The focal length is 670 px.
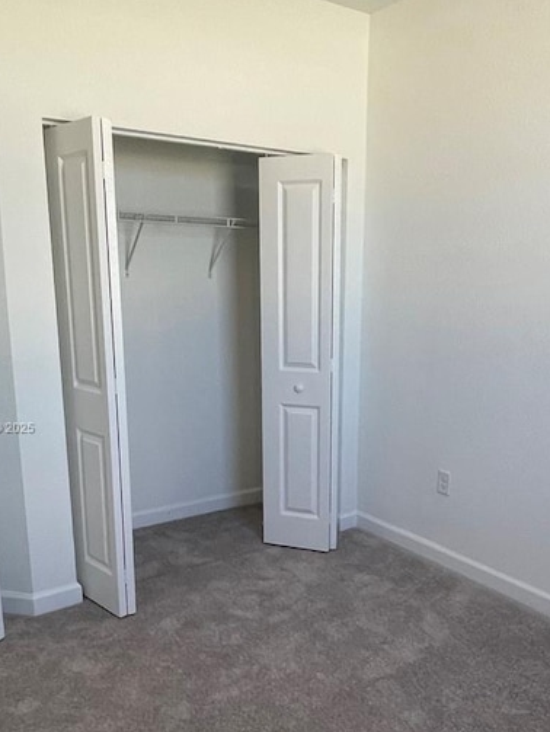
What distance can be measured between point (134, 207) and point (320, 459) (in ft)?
5.90

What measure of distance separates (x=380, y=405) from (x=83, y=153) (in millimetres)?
2058

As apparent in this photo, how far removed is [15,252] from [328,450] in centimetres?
181

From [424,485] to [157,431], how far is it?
65.8 inches

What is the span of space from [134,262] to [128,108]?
3.48 ft

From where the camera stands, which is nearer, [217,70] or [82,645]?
[82,645]

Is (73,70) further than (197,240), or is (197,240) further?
(197,240)

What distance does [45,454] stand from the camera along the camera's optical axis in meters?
3.05

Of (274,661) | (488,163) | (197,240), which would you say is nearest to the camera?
(274,661)

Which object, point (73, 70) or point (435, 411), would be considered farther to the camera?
point (435, 411)

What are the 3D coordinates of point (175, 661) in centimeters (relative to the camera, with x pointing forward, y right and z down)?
(265, -40, 120)

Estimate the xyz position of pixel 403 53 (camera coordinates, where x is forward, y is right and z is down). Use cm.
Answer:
(363, 67, -161)

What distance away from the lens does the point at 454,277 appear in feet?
11.1

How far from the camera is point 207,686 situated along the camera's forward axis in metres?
2.48

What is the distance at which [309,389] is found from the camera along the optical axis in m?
3.66

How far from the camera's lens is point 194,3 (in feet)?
10.7

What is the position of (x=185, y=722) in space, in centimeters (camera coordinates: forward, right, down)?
(227, -31, 125)

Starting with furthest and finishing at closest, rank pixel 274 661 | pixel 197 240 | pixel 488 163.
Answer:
pixel 197 240 > pixel 488 163 > pixel 274 661

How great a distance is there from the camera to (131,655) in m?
2.70

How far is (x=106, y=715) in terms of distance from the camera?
232 centimetres

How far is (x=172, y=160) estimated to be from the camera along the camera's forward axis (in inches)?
162

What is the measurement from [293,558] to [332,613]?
659mm

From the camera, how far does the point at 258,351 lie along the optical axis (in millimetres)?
4548
